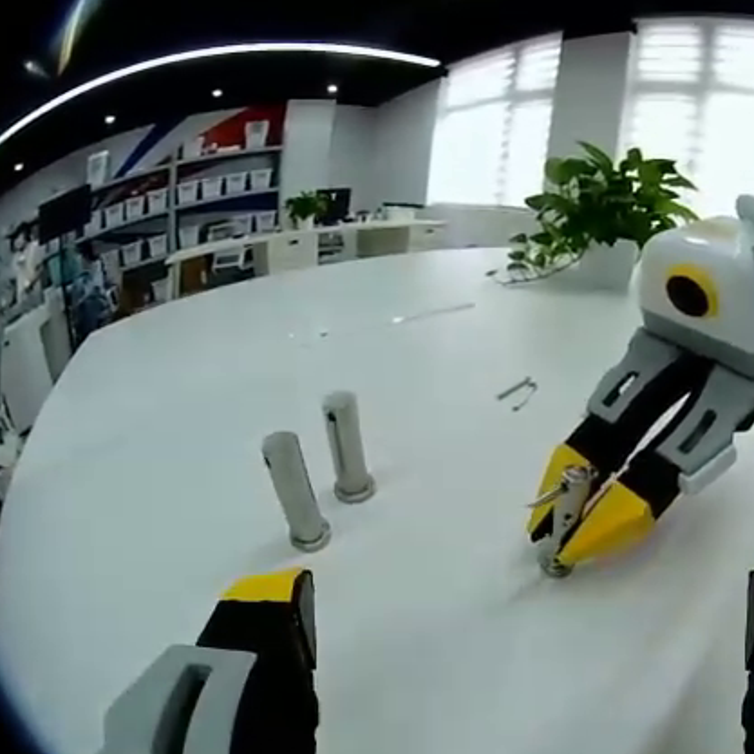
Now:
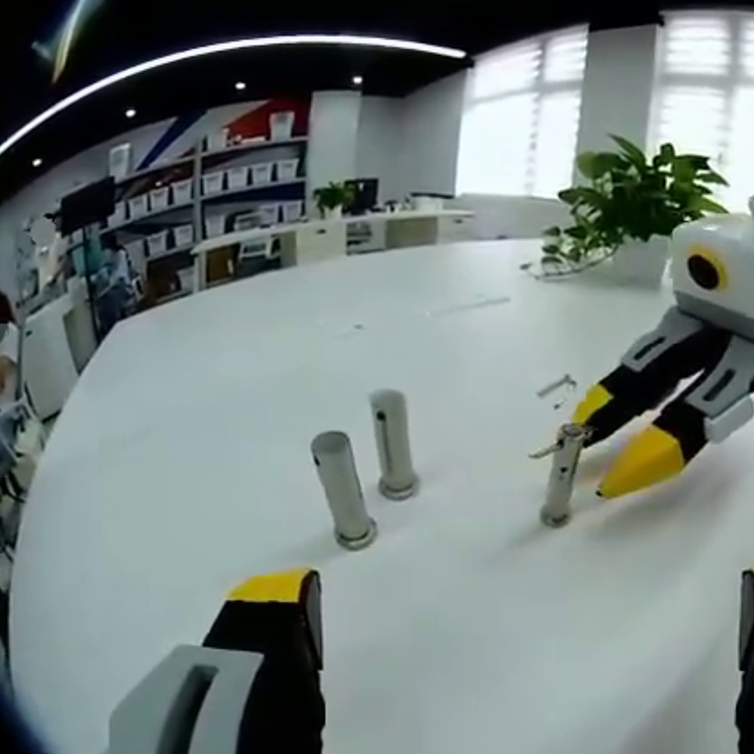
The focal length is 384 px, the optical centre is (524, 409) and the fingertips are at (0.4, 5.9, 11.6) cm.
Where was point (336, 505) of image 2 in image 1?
[289, 507]
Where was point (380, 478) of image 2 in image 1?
[335, 481]
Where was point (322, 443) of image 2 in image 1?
[272, 445]
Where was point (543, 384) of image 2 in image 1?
[503, 387]
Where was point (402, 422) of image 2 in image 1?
[353, 423]
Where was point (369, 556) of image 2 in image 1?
[326, 557]
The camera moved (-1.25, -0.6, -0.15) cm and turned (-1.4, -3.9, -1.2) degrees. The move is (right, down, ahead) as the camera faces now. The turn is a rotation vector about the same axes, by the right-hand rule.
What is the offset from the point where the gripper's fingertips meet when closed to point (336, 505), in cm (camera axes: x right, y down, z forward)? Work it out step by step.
Match in image 1: (289, 507)
Lens distortion: too large to triangulate
Depth ≈ 17.1 cm
Right of the camera ≈ -9.4 cm
Down from the camera ≈ 4.8 cm
From the fingertips = (right, down, depth) − fingertips = (-9.4, 4.8, 17.1) − (0.4, 5.9, 11.6) = (-9.8, -1.1, 5.5) cm
If I closed now, would that point be between the fingertips? no
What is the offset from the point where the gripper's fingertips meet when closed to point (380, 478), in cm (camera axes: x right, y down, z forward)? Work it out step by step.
Match in image 1: (335, 481)
Lens distortion: too large to triangulate
Depth ≈ 22.2 cm
Right of the camera ≈ -8.9 cm
Down from the camera ≈ 4.2 cm
From the fingertips = (right, down, depth) − fingertips = (-8.9, 4.2, 22.2) − (0.4, 5.9, 11.6) = (-9.3, -1.7, 10.6) cm
If I closed now, would that point be between the fingertips? no
